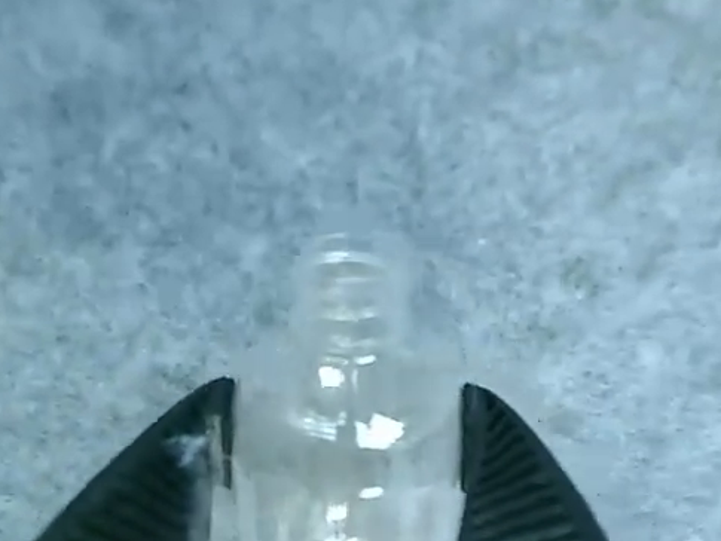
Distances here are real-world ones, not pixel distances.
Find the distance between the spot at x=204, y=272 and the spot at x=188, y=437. Approx. 36 millimetres
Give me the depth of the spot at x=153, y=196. Approx. 124 millimetres
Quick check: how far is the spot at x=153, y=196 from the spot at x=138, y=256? Approx. 13 millimetres
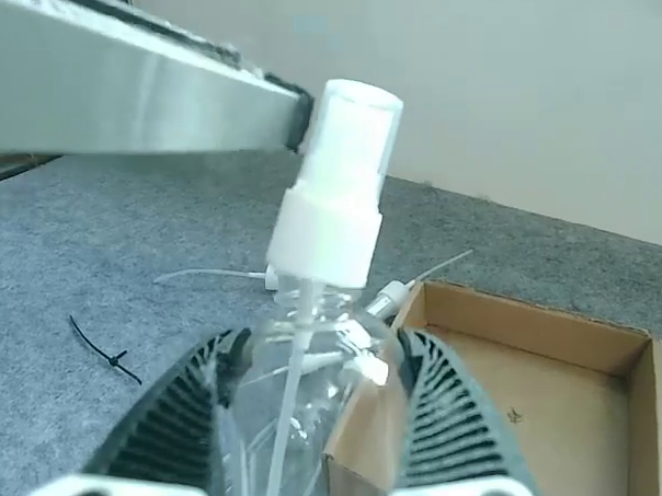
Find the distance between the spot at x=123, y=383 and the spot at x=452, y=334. Approx. 235 millimetres
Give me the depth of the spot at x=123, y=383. Approx. 347 millimetres
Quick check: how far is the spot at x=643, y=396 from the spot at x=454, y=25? Approx. 338 millimetres
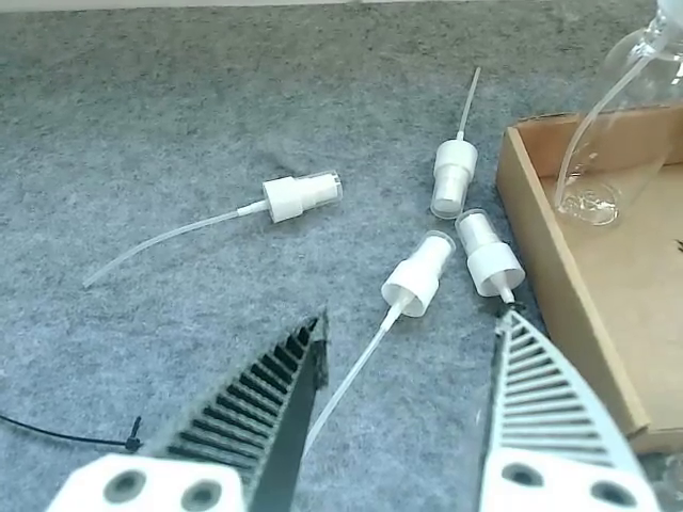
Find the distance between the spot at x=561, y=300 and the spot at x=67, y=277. Approx. 244 millimetres
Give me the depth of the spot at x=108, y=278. Approx. 256 millimetres
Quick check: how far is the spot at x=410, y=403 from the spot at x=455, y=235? Approx. 94 millimetres
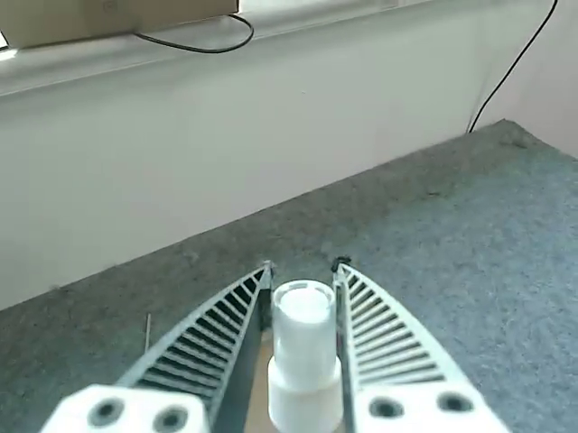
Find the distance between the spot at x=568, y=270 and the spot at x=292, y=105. Approx. 372 millimetres
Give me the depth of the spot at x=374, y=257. Approx. 495 millimetres
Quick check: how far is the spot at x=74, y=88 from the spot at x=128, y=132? Approx. 64 millimetres
